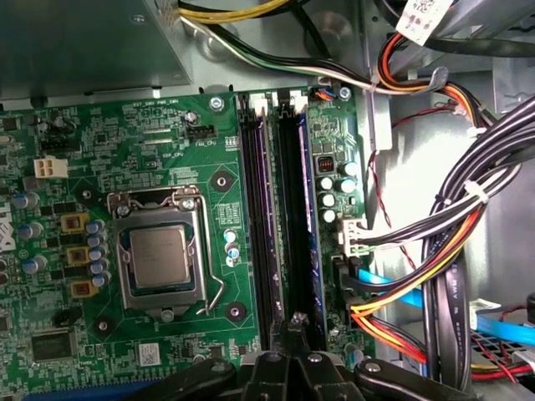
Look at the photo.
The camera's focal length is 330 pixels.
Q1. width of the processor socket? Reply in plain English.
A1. In reality, the processor socket is 3.0 cm wide.

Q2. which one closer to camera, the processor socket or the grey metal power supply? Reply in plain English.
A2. Between the processor socket and the grey metal power supply, the one more in the foreground is the grey metal power supply.

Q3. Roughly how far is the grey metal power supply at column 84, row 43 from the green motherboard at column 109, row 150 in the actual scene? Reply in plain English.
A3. In the real scene, the grey metal power supply and the green motherboard are separated by 6.4 cm, point to point.

